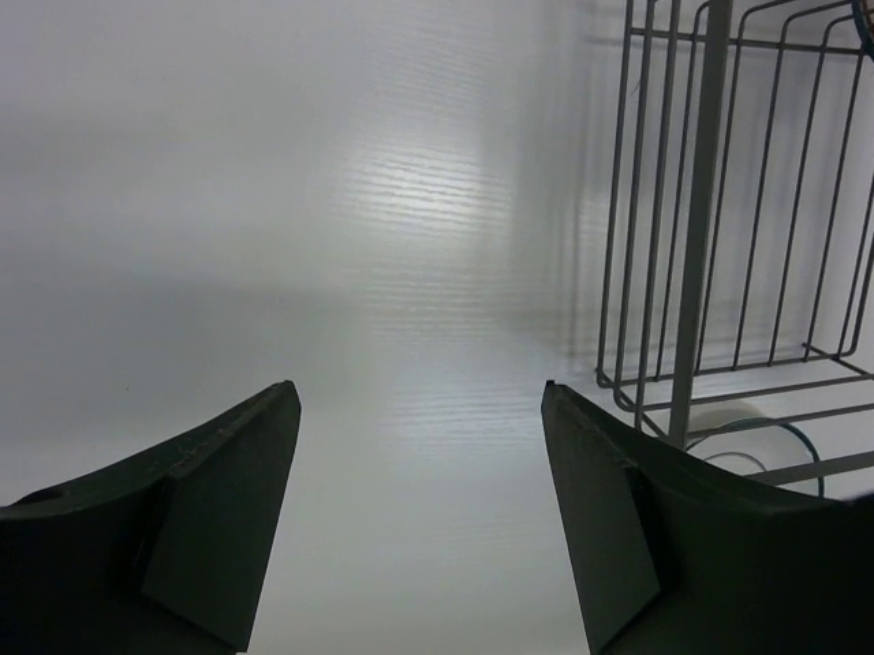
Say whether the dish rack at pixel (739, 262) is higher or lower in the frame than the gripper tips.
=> higher
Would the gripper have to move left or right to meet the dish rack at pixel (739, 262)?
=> right
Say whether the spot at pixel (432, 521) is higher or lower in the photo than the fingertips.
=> lower
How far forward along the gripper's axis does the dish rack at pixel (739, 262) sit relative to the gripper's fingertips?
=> 0.169 m
